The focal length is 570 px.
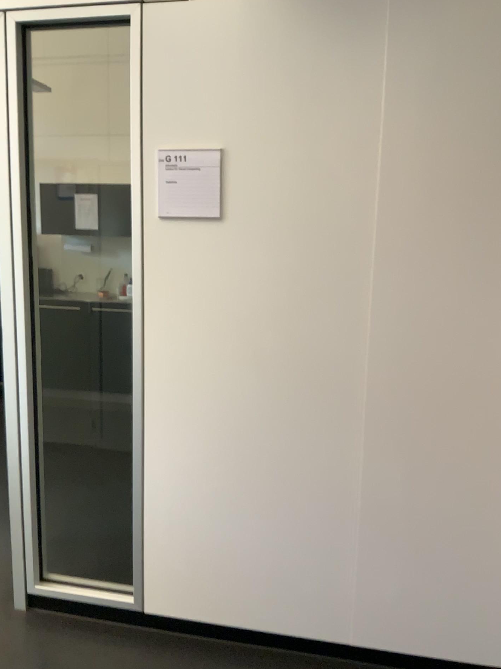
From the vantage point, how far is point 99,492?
325cm

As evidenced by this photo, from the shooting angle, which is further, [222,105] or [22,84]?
[22,84]

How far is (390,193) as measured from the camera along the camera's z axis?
67.5 inches

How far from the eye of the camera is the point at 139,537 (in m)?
2.06

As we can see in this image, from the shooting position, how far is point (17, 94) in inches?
75.4

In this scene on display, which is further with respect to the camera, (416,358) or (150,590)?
(150,590)

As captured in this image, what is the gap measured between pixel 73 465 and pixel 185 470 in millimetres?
1845

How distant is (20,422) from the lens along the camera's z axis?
82.6 inches

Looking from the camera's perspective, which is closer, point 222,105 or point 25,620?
point 222,105

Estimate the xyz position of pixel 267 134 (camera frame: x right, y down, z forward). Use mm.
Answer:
(53, -614, 1762)

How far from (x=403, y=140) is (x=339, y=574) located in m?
1.41

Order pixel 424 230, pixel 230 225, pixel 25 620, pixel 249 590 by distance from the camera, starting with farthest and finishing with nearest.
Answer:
pixel 25 620, pixel 249 590, pixel 230 225, pixel 424 230

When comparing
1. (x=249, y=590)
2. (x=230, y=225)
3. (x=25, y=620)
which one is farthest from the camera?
(x=25, y=620)

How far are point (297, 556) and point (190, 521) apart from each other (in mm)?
386

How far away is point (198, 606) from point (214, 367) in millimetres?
883

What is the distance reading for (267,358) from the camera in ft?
6.14

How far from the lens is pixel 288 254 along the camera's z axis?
1808 millimetres

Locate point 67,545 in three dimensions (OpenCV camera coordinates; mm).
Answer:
(-854, 987, 2696)

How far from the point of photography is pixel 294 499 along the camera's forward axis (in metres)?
1.93

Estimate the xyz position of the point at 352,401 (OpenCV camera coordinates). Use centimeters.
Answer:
(33, 21, 184)

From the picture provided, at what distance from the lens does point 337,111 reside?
67.3 inches

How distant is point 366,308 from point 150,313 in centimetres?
71

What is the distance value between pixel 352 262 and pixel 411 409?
0.49 m
